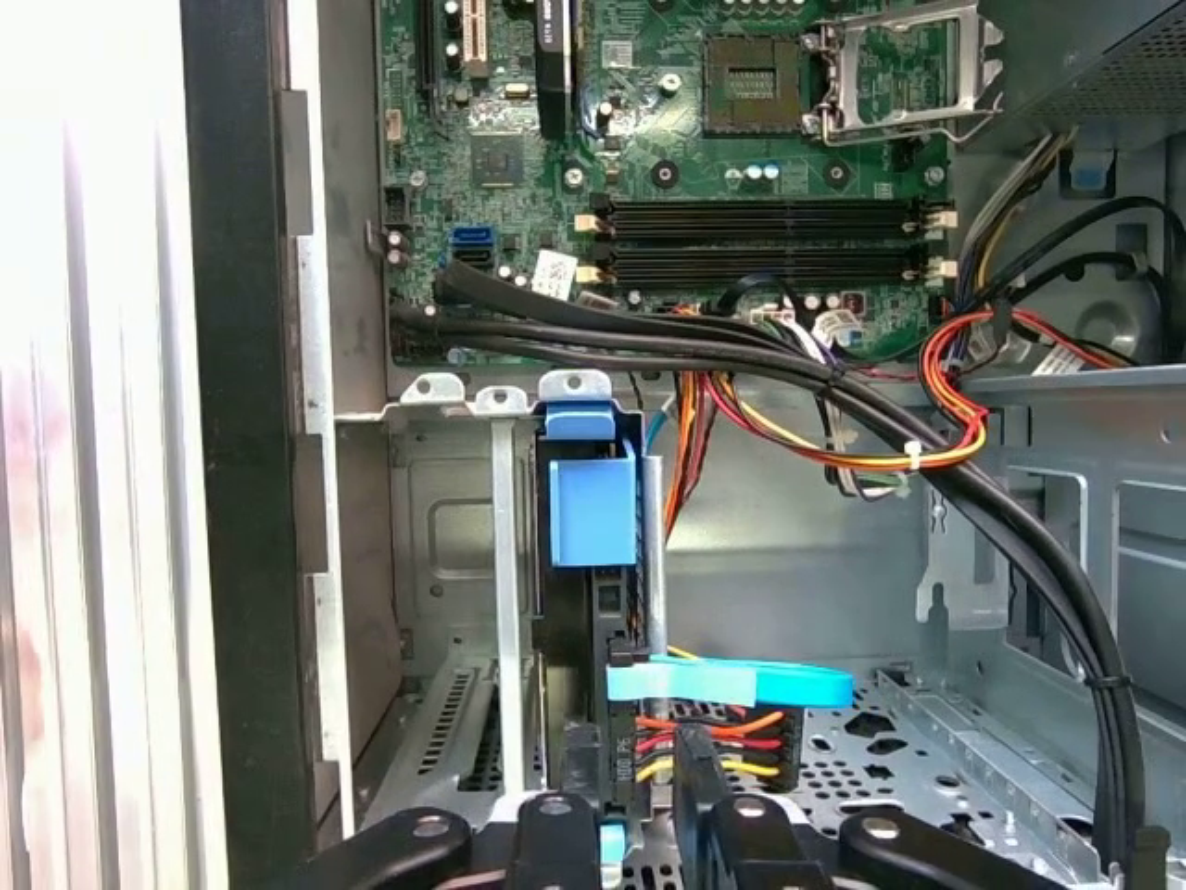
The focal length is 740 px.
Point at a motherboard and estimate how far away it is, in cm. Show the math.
Pixel: (627, 156)
Edge pixels: (384, 178), (946, 178)
Apparent span = 946 - 384 = 562 px
True span ≈ 24.3 cm
Depth = focal length × true span / apparent span = 740 × 24.3 / 562 = 32.0 cm
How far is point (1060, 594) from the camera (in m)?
0.221
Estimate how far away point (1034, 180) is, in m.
0.305
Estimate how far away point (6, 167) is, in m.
0.320
